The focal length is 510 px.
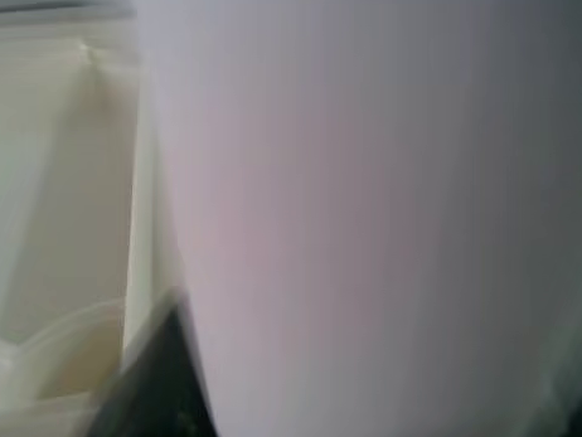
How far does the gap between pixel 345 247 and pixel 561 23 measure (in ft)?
0.092

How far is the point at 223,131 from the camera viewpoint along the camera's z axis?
0.054 m

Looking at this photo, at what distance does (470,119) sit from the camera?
45 millimetres

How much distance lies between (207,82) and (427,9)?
0.074ft

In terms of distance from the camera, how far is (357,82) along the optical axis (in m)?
0.046

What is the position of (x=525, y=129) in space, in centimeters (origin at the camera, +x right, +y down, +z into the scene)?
(2.1, -0.8, 4.5)

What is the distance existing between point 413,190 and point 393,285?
1.1cm

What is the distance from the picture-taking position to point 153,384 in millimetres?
62

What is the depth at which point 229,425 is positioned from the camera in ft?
0.202

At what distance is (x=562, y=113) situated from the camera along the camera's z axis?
4.5cm

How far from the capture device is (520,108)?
0.144 feet

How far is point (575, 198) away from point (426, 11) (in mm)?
25

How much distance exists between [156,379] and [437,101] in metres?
0.045

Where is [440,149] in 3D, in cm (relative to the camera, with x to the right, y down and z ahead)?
(1.4, -0.6, 4.6)

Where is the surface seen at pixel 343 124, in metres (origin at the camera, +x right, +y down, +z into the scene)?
(0.005, -0.009, 0.048)

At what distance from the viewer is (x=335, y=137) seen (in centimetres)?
4.9

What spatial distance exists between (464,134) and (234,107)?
2.2cm

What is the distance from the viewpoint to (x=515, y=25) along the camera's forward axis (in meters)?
0.041
